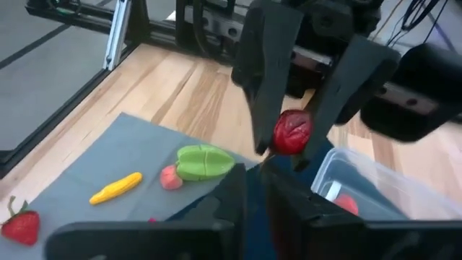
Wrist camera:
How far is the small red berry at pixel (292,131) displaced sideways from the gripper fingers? right: 16 mm
